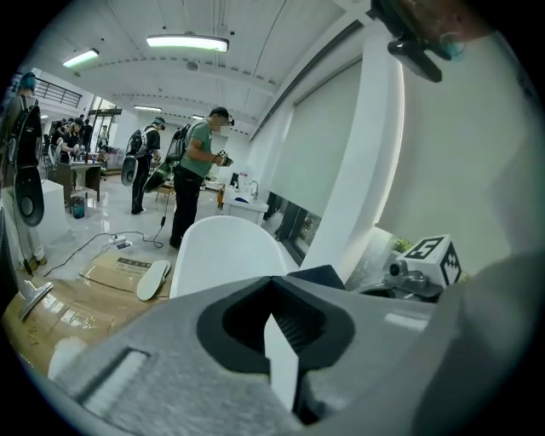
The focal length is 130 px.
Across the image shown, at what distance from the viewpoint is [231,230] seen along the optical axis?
110.0cm

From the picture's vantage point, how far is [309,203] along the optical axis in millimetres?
1082

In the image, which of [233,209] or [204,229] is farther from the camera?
[233,209]

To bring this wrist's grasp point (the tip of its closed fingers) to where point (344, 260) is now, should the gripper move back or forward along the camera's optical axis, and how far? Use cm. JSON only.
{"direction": "forward", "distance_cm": 46.6}

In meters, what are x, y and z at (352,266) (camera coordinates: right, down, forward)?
(0.439, 0.279, 0.620)

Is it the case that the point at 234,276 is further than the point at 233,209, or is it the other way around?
the point at 233,209

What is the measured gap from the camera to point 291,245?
58.80 inches

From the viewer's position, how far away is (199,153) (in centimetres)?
104.3

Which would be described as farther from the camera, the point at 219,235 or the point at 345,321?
the point at 219,235

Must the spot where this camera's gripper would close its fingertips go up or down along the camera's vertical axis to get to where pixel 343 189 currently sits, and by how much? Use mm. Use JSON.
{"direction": "up", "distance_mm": 193}

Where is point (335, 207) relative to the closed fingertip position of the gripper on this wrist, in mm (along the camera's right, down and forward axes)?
(322, -102, 522)

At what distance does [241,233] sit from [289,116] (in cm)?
210.0

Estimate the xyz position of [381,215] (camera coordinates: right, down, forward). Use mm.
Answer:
(522, -4, 513)

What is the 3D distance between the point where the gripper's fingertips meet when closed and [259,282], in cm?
2.5

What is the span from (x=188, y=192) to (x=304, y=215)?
1.35 metres

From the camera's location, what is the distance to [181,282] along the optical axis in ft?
1.67

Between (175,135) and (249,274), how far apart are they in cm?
159.4

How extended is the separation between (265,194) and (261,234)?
1.11m

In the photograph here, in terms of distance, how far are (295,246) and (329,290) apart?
1465mm

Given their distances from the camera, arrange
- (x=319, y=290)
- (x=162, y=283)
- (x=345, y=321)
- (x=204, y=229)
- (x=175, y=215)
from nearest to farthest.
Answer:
(x=345, y=321) < (x=319, y=290) < (x=162, y=283) < (x=204, y=229) < (x=175, y=215)

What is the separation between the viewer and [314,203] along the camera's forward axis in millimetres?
1025

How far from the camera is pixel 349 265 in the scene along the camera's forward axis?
0.61m

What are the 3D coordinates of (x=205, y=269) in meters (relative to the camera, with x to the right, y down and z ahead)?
(-0.536, 0.423, 0.916)

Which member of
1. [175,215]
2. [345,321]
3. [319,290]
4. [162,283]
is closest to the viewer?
[345,321]

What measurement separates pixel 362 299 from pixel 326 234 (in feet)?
2.11

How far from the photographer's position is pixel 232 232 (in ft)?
3.61

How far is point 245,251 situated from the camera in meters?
1.08
